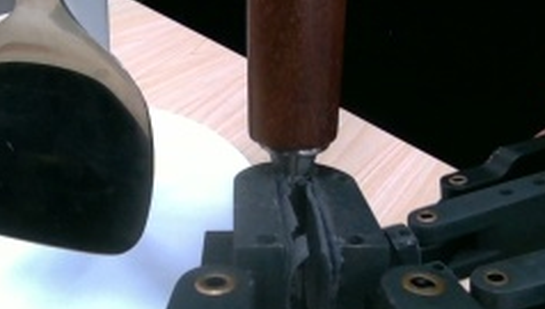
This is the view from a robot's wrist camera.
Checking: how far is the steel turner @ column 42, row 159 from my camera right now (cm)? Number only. 20
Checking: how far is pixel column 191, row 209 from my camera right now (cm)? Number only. 30
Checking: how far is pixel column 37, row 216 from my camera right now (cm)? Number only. 21
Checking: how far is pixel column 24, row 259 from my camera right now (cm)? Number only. 26
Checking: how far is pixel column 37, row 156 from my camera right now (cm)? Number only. 20
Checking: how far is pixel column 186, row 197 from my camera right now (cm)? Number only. 31
